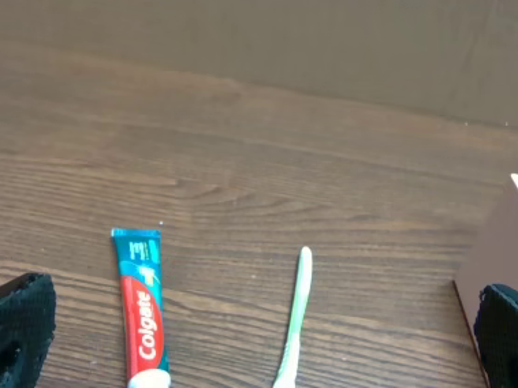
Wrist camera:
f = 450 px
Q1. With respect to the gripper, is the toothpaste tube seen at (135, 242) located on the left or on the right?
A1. left

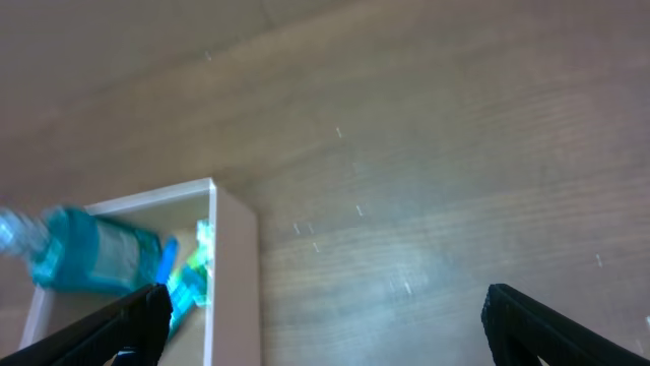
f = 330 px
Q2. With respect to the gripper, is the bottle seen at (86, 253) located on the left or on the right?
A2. left

